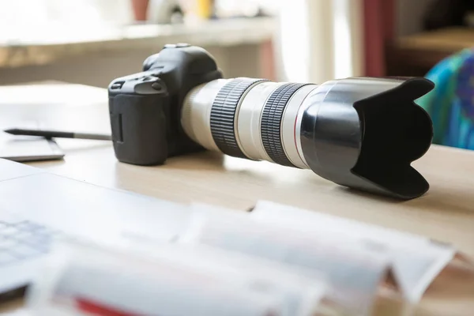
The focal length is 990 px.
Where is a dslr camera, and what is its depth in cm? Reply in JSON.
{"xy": [274, 122], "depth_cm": 109.4}
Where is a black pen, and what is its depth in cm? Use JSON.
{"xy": [58, 134], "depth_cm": 128.0}
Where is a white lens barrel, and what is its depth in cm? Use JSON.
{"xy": [249, 119], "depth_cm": 112.9}
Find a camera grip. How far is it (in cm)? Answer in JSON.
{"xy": [139, 129], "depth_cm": 116.2}
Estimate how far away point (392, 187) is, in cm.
103.3
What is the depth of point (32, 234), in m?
0.921
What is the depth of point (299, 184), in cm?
109.1
